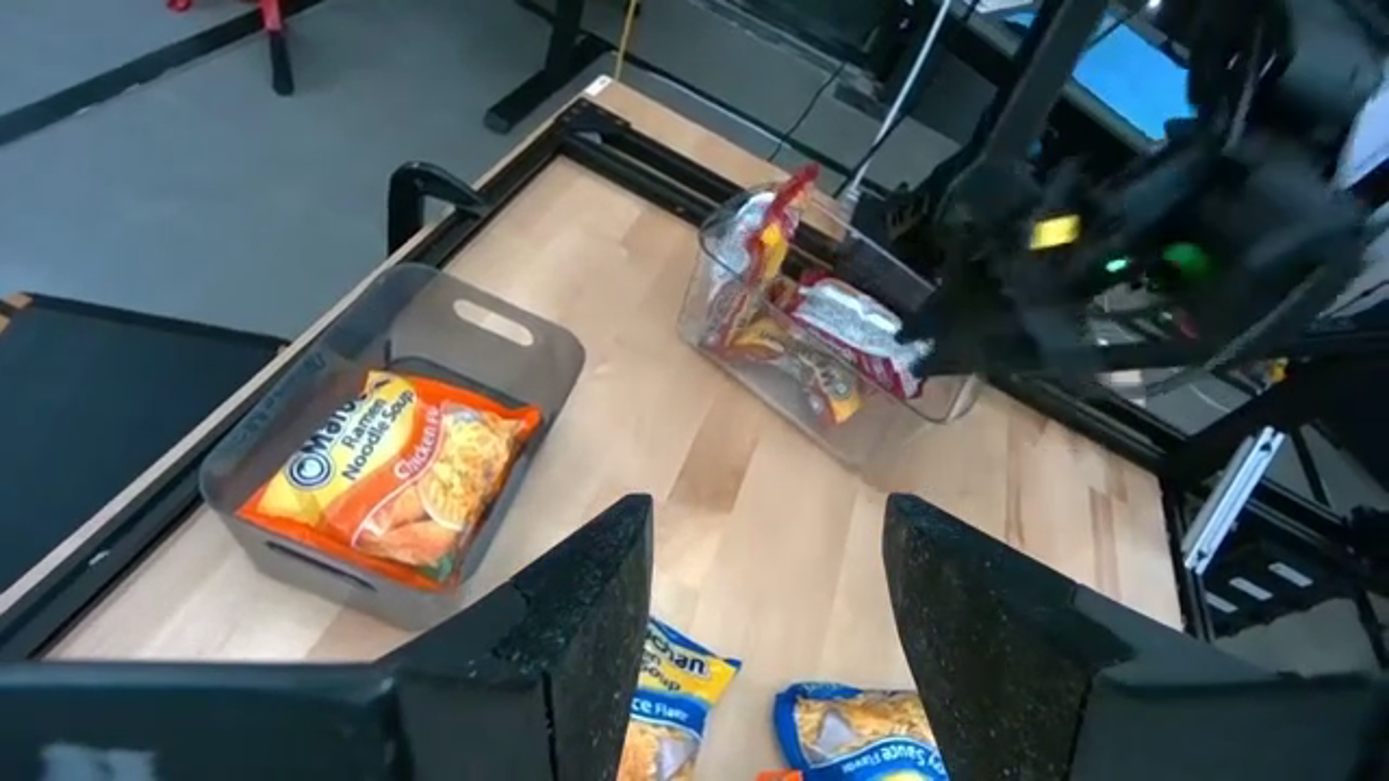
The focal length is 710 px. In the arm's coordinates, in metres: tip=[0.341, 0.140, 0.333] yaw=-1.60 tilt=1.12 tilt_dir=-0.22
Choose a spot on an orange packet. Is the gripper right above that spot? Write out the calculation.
Orange packet: pixel (391, 469)
Going straight down, the gripper lands: below the image
Error right in the image ≈ -0.095 m
Error up in the image ≈ 0.179 m
Image right, in the arm's axes = (cos(yaw), sin(yaw)) = (cos(-1.60), sin(-1.60)) = (-0.029, -1.000)
Image up, in the arm's axes = (-sin(yaw), cos(yaw)) = (1.000, -0.029)
Move = error right × image right + error up × image up = -0.095 × (-0.029, -1.000) + 0.179 × (1.000, -0.029) = (0.182, 0.090) m
Goal = tip + move = (0.341, 0.140) + (0.182, 0.090) = (0.523, 0.230) m
Length of the move = √(0.182² + 0.090²) = 0.203 m
Lined up (within 0.02 m)? 0.203 ≥ 0.02, so no
